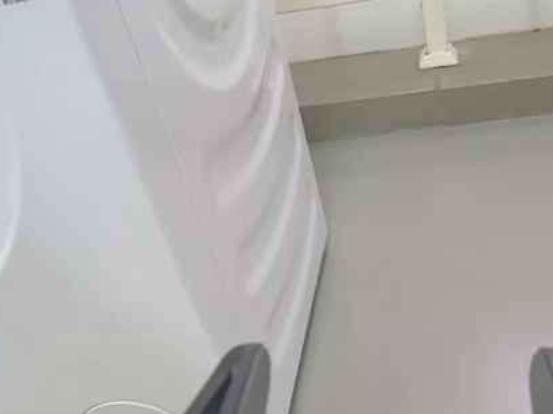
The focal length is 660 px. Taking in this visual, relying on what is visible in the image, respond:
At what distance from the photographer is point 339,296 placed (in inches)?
32.80

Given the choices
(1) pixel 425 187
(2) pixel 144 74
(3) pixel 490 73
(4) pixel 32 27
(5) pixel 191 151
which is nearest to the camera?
(4) pixel 32 27

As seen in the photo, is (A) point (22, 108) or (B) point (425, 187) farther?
(B) point (425, 187)

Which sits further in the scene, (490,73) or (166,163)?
(490,73)

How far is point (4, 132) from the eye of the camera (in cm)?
46.7

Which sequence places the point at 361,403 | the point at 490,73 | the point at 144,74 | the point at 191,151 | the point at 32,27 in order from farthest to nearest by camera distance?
the point at 490,73
the point at 361,403
the point at 191,151
the point at 144,74
the point at 32,27

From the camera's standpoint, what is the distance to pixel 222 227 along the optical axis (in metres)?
0.566

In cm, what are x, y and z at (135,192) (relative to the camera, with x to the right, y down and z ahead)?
(-9.0, -0.9, 46.0)

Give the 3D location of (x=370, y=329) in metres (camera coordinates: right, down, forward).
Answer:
(0.110, 0.143, 0.766)

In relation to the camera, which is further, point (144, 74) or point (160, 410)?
point (160, 410)

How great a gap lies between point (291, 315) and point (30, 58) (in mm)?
406

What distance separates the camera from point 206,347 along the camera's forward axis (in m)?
0.526

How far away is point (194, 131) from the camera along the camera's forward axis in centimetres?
52.9

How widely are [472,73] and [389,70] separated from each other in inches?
6.15

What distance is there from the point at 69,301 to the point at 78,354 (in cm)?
5.5

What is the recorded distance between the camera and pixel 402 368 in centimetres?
70.0

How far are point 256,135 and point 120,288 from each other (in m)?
0.221

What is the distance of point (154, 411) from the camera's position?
582 mm

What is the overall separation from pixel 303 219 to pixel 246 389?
28.07 inches

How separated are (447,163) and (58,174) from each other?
2.389ft

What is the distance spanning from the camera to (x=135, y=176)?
1.488ft

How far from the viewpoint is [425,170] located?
1.052m

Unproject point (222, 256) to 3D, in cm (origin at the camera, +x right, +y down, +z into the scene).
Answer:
(-4.2, 4.0, 56.0)
